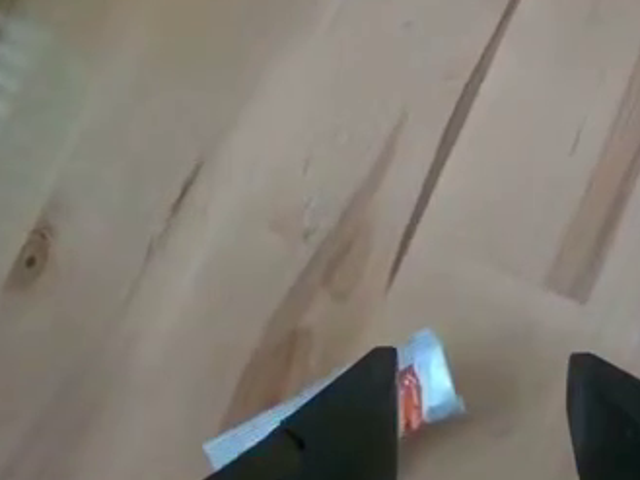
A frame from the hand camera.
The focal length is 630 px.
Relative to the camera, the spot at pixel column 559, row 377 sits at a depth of 14 cm.
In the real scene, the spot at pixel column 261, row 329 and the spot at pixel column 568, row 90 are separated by 9 cm, point to point.
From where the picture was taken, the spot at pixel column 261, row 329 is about 15 cm away.
